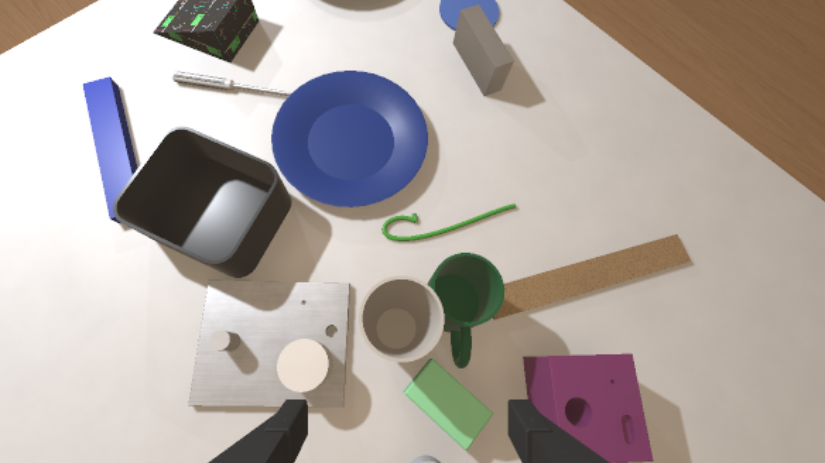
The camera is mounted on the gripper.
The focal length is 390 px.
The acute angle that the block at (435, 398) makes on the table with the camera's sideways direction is 41°.
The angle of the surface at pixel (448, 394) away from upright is 90°.
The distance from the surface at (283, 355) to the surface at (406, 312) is 0.13 meters.
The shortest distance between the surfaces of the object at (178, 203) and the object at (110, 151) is 0.01 meters.
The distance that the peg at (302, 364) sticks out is 0.04 meters.
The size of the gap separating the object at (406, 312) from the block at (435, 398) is 0.02 meters.
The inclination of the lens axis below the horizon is 71°.
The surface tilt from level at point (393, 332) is 0°.
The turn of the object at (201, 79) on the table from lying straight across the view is 8°.
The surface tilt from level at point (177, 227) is 0°.
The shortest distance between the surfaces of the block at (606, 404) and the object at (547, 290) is 0.05 meters.
